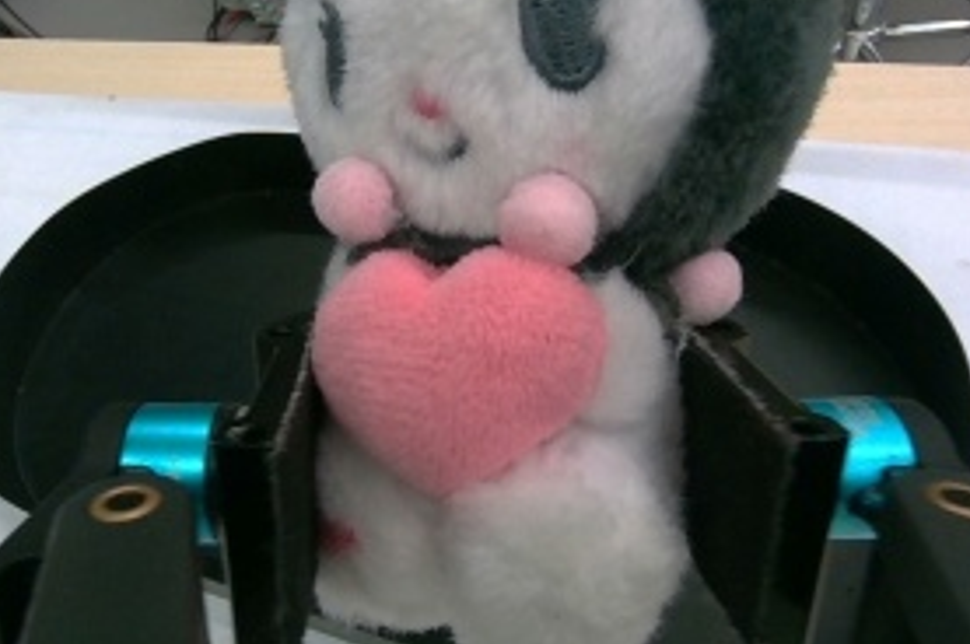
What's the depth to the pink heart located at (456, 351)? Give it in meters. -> About 0.073 m.
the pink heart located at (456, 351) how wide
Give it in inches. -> Looks like 1.0 in.
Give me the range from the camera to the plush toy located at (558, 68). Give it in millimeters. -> I'd say 75 mm.
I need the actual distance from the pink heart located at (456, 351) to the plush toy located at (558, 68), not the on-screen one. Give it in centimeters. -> That's roughly 3.0 cm.
